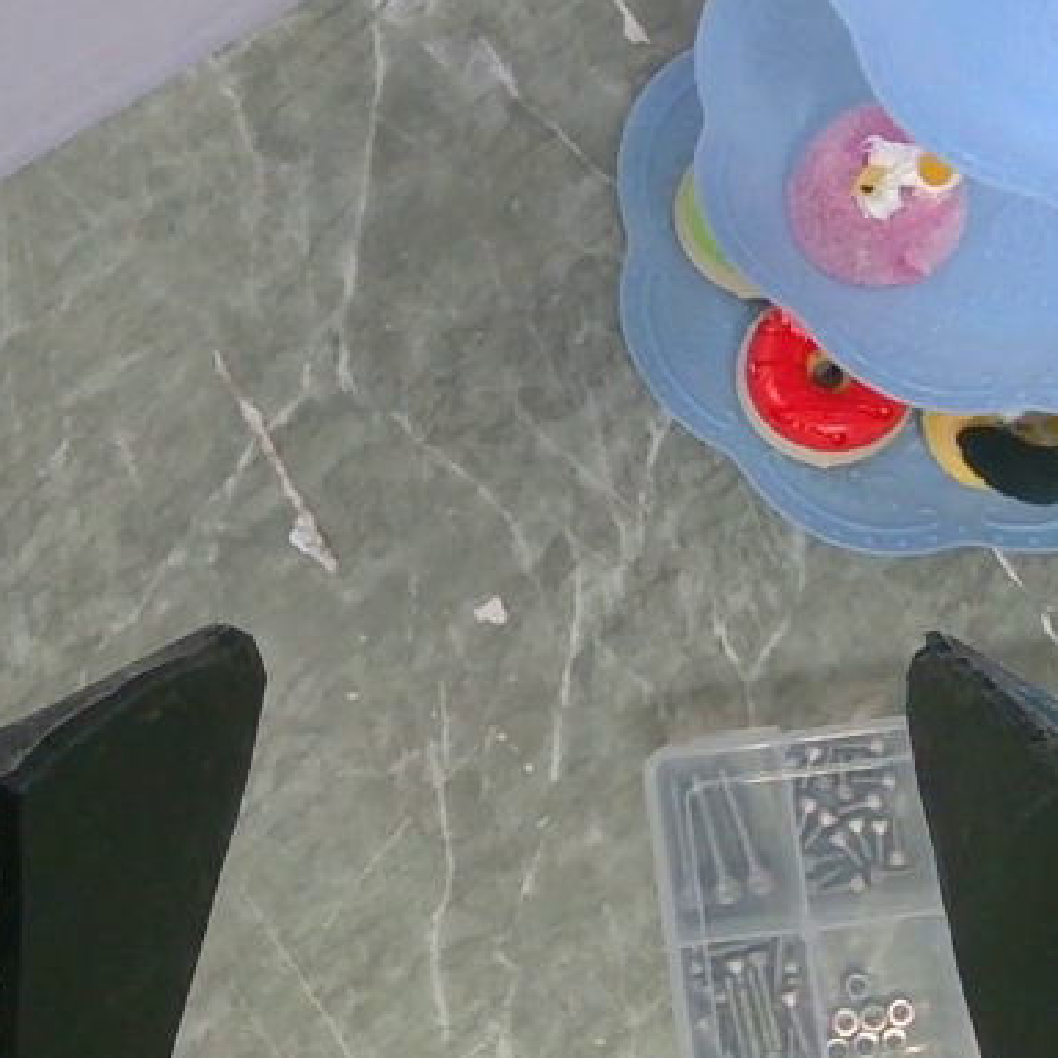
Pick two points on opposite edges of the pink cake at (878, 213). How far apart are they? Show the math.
Actual size: about 5.3 cm
Edge pixels: (809, 150), (935, 266)
Size in pixels = sqrt((935 - 809)^2 + (266 - 150)^2) = 171 px
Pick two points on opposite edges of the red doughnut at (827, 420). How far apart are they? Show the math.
Actual size: about 6.2 cm
Edge pixels: (743, 350), (872, 452)
Size in pixels = sqrt((872 - 743)^2 + (452 - 350)^2) = 164 px
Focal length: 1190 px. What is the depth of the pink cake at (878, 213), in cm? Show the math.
Distance = focal length * actual size / size in pixels = 1190 * 5.3 / 171 = 36.9 cm
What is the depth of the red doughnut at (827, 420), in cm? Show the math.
Distance = focal length * actual size / size in pixels = 1190 * 6.2 / 164 = 45.0 cm
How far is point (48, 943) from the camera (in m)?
0.096
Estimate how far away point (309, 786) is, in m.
0.463
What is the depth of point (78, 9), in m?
0.458
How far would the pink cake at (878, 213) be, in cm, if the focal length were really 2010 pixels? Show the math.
Distance = focal length * actual size / size in pixels = 2010 * 5.3 / 171 = 62.3 cm
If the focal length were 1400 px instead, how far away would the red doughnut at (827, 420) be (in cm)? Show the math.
Distance = focal length * actual size / size in pixels = 1400 * 6.2 / 164 = 52.9 cm
